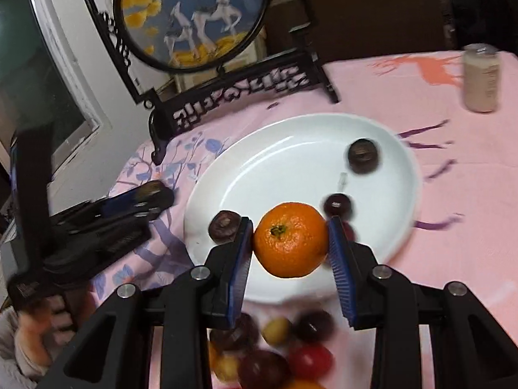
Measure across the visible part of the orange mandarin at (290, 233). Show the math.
Physical size: about 3.6 cm
Endpoints: (290, 202), (290, 278)
Apparent size = 278 - 202 = 76 px
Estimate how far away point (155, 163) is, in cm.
47.7
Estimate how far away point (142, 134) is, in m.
1.29
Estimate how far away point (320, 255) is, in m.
0.11
